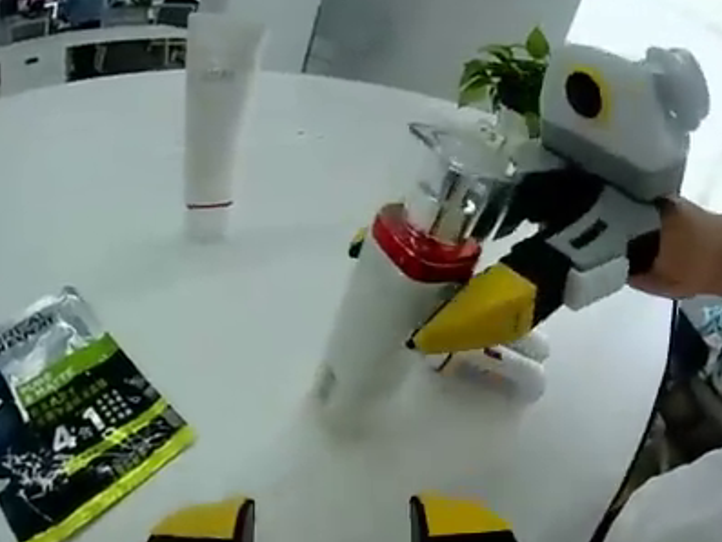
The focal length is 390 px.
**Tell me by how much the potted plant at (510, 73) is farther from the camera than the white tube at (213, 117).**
60.7cm

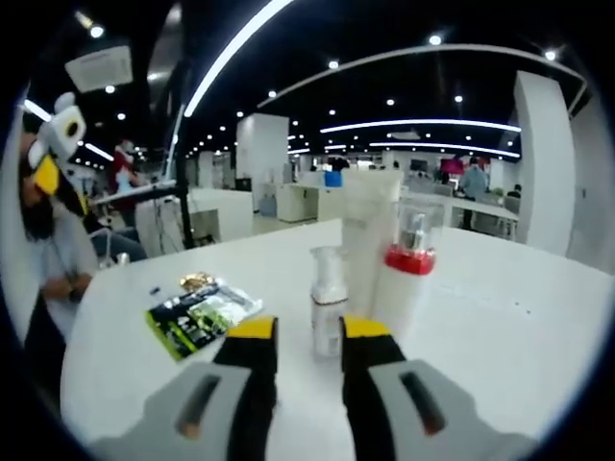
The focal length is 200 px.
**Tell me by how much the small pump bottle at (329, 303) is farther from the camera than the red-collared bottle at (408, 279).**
2.8cm

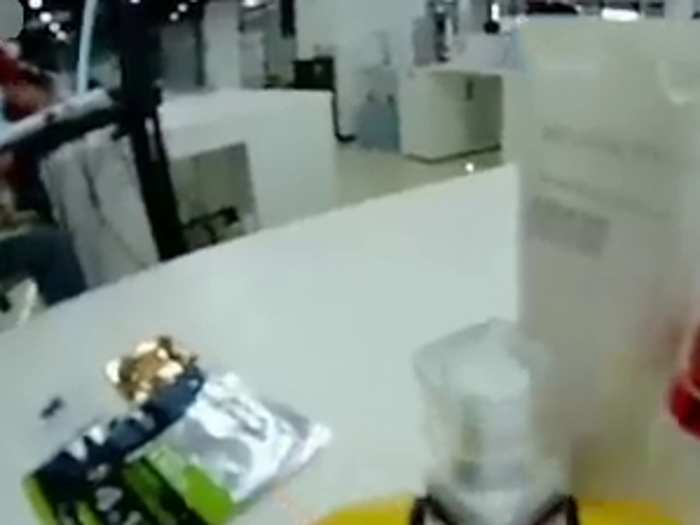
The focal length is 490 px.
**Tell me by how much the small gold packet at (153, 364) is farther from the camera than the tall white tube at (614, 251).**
24.7cm

